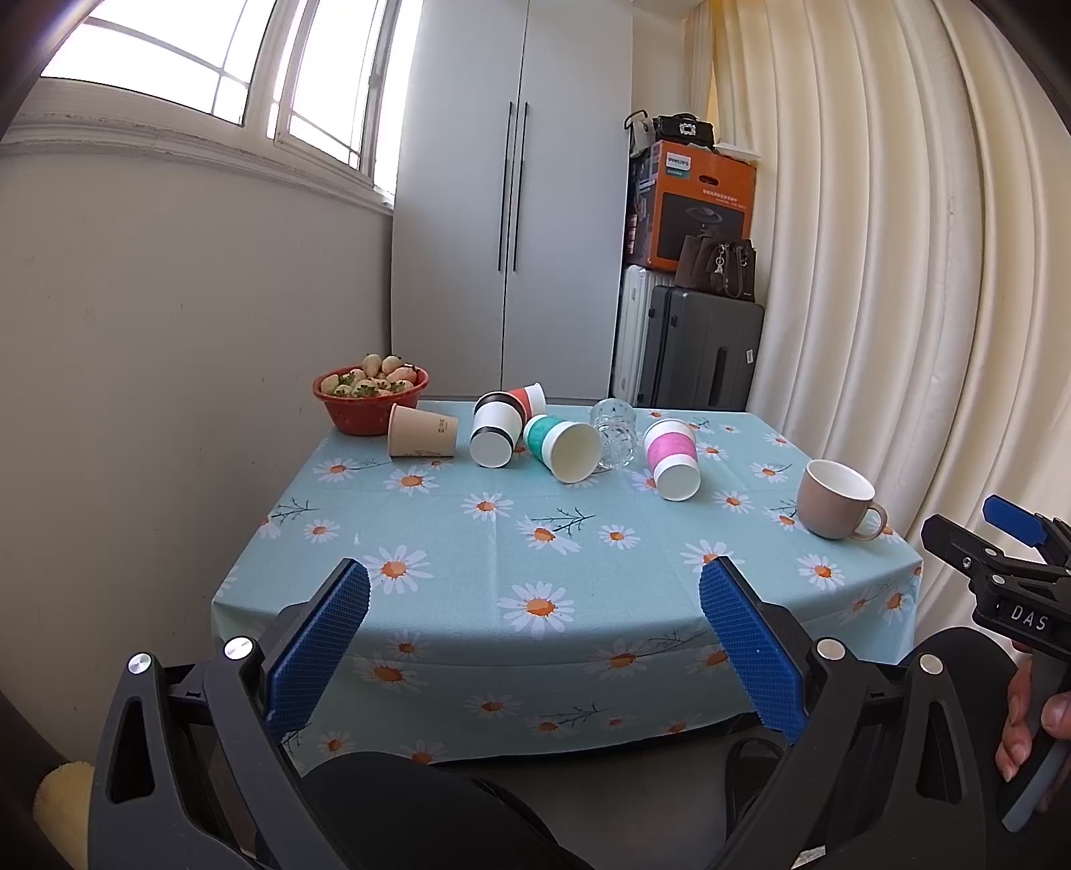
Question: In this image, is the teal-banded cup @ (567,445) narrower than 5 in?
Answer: Yes

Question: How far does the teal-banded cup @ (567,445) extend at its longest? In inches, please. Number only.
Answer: 4.0

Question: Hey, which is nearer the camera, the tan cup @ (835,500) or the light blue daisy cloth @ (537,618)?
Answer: light blue daisy cloth

